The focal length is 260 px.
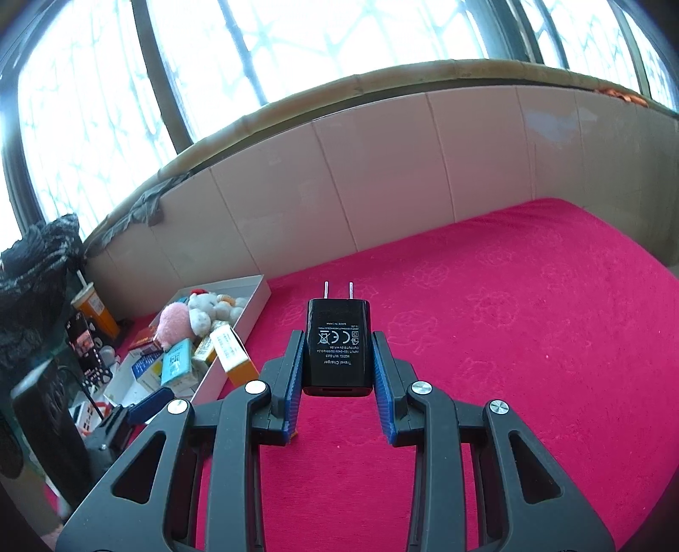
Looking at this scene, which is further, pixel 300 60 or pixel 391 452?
pixel 300 60

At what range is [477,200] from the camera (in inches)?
16.93

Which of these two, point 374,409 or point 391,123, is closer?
point 374,409

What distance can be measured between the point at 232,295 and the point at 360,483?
41.4 cm

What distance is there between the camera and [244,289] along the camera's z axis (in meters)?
0.472

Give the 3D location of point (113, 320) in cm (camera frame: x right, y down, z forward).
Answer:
(-59.8, 11.7, 50.8)

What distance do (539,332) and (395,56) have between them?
0.650 metres

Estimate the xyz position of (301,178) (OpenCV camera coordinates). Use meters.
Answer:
(-0.058, -0.166, 0.419)

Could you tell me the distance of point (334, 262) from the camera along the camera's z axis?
0.488m

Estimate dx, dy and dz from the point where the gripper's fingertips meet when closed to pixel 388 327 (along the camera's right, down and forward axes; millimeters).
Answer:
(62, 24, 179)

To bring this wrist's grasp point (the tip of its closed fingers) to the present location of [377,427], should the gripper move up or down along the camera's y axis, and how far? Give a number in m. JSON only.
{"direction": "down", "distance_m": 0.100}

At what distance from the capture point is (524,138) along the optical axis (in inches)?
14.01

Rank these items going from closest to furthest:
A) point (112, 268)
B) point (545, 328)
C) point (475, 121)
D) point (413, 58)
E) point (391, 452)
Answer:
point (391, 452) → point (545, 328) → point (475, 121) → point (413, 58) → point (112, 268)

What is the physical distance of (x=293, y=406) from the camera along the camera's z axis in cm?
8.1

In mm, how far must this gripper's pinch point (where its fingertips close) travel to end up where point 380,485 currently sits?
140

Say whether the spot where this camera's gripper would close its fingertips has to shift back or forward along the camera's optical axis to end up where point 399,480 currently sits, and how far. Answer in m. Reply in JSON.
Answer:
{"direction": "forward", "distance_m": 0.030}

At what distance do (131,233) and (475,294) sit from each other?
0.674 meters

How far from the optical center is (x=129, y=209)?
446 millimetres

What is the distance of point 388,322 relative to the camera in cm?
31.5

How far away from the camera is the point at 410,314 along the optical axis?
313mm

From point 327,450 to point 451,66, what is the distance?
610 millimetres

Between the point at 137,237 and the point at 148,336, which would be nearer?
the point at 148,336

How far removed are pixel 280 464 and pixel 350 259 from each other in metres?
0.358

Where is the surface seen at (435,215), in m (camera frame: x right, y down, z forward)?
(0.183, -0.114, 0.449)

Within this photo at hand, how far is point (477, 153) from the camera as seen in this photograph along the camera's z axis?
0.384 m

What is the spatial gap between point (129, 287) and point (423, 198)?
733 mm

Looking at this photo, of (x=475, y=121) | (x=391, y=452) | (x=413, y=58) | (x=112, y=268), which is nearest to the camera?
(x=391, y=452)
